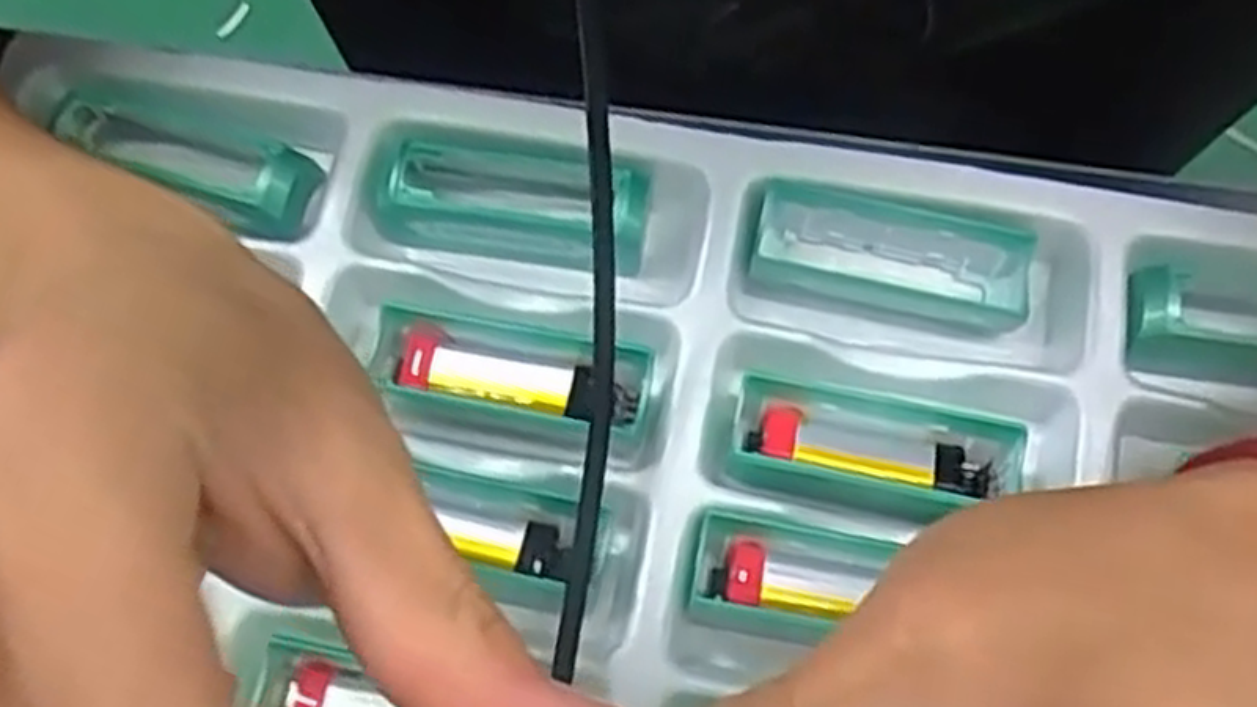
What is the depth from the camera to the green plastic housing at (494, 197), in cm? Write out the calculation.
Edges: (377, 182), (646, 219)
Actual span parallel to the image plane ~ 8.2 cm
Span in the image = sqrt((646 - 377)**2 + (219 - 182)**2) = 272 px
Focal length ~ 1180 px
Distance from the camera = focal length * actual span / span in the image = 1180 * 8.2 / 272 = 35.6 cm
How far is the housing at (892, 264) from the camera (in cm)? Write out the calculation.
Edges: (756, 224), (1027, 285)
Actual span parallel to the image plane ~ 8.1 cm
Span in the image = sqrt((1027 - 756)**2 + (285 - 224)**2) = 278 px
Distance from the camera = focal length * actual span / span in the image = 1180 * 8.1 / 278 = 34.4 cm
